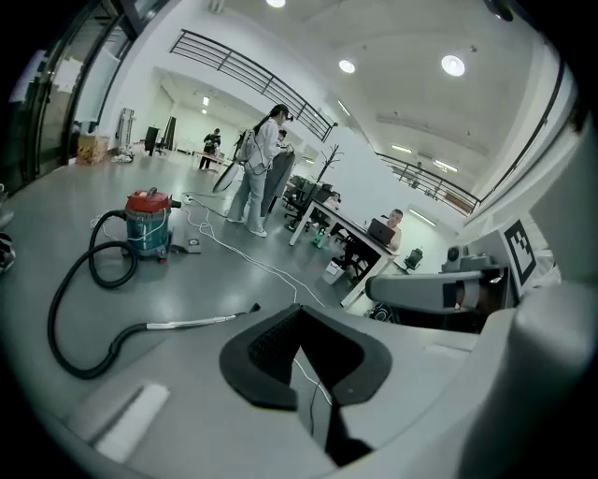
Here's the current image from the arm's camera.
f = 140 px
**Find the depth of pixel (403, 202).
(A) 3.21 m (B) 1.69 m**
(A)

**So how far is pixel (264, 125) from pixel (403, 202)?
(A) 2.17 m (B) 3.75 m (C) 1.26 m**
(B)

**nearer the camera? pixel (234, 189) or pixel (264, 125)
(A) pixel (234, 189) (B) pixel (264, 125)**
(B)

**Give me the depth of pixel (323, 251).
(A) 3.74 m (B) 2.53 m**
(B)

**Which is the more distant of pixel (270, 142) and pixel (402, 300)?
(A) pixel (270, 142) (B) pixel (402, 300)**
(A)

**Tell me if pixel (273, 265) is beyond 3.4 m from the camera.
(A) Yes (B) No**
(B)

